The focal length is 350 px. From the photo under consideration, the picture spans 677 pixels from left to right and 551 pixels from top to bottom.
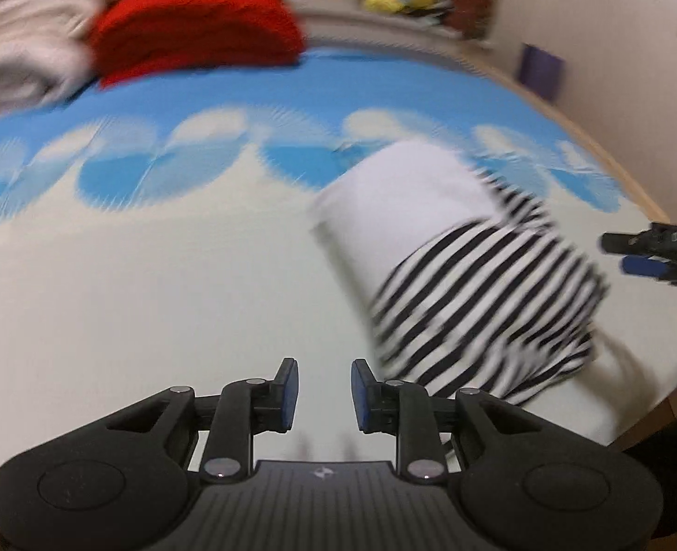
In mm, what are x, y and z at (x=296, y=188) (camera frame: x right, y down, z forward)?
(-54, -114, 440)

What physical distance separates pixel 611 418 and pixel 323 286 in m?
0.355

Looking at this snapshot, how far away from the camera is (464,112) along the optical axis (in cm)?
76.7

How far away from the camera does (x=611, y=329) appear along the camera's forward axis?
357 millimetres

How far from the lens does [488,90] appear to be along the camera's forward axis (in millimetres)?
999

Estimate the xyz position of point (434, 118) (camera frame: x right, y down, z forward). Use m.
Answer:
(0.216, -0.349, 0.697)

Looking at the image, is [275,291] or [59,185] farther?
[59,185]

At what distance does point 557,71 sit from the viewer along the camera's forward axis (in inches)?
42.60

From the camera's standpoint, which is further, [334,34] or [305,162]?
[334,34]

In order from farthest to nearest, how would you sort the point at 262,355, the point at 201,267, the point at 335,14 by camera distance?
the point at 335,14 → the point at 201,267 → the point at 262,355

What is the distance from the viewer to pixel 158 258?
0.327m

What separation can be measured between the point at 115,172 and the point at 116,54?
49.2 cm

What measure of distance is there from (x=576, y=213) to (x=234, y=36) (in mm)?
858

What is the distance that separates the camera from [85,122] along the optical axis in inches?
20.39

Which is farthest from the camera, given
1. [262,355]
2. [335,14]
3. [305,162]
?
[335,14]

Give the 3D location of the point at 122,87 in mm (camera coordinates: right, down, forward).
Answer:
(-532, -472, 644)

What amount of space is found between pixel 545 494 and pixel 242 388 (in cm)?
8.4

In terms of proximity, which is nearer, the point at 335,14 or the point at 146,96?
the point at 146,96

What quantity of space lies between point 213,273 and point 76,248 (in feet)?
0.599

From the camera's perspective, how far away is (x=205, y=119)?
1.798 feet

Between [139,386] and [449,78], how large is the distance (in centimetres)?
119.6

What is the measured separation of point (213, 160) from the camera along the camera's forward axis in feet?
1.511

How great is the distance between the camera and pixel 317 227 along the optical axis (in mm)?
389
